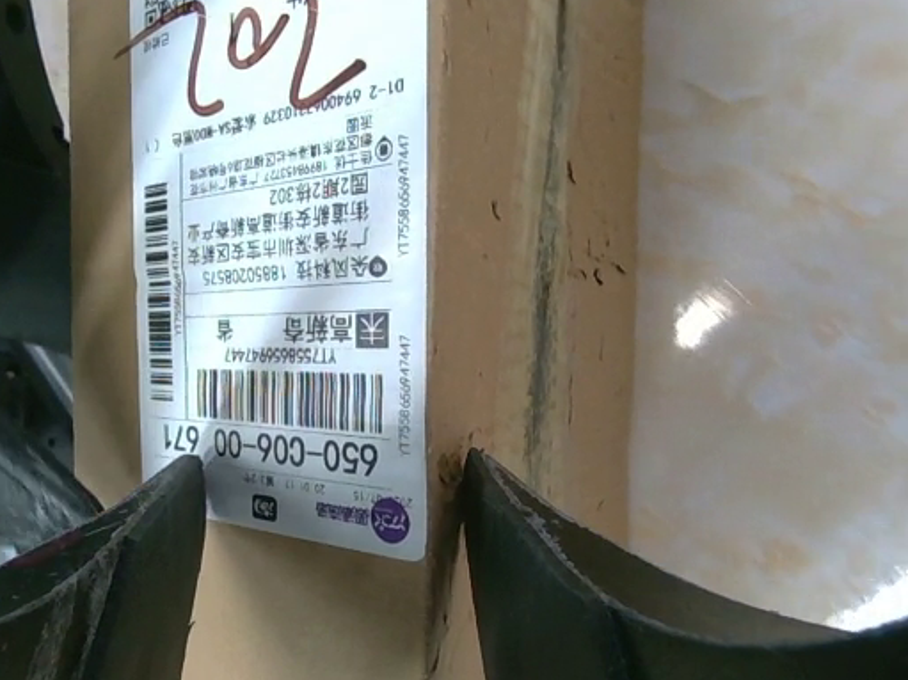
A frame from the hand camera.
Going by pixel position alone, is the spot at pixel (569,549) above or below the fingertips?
In the frame, the spot at pixel (569,549) is below the fingertips.

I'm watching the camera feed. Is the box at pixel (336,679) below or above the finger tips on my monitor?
The box at pixel (336,679) appears below the finger tips in the picture.

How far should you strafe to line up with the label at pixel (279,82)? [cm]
Close to 1.0 cm left.

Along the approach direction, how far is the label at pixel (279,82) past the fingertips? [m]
The label at pixel (279,82): 0.049 m.

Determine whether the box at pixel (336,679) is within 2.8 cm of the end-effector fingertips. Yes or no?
No.

